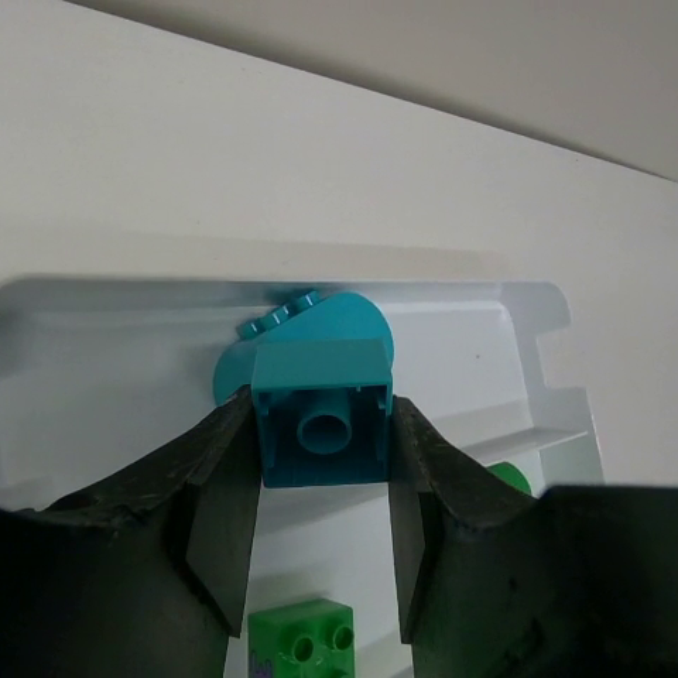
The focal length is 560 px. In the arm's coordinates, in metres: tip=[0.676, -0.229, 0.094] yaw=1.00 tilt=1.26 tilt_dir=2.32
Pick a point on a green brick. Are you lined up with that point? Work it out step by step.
Green brick: pixel (305, 639)
Spot straight below the gripper: (324, 406)
Offset right in the picture ≈ 0.026 m, ignoring height (the point only appears left of the landing spot because of the viewpoint)
Offset up in the picture ≈ -0.069 m
Picture right, in the arm's axes = (cos(yaw), sin(yaw)) = (cos(1.00), sin(1.00)) = (0.540, 0.841)
Picture up, in the arm's axes = (-sin(yaw), cos(yaw)) = (-0.841, 0.540)
Move = offset right × picture right + offset up × picture up = 0.026 × (0.540, 0.841) + (-0.069) × (-0.841, 0.540) = (0.072, -0.015) m
New position = tip + move = (0.676, -0.229) + (0.072, -0.015) = (0.748, -0.244) m
Distance to move = √(0.072² + (-0.015)²) = 0.074 m
Lined up (within 0.02 m)? 0.074 ≥ 0.02, so no
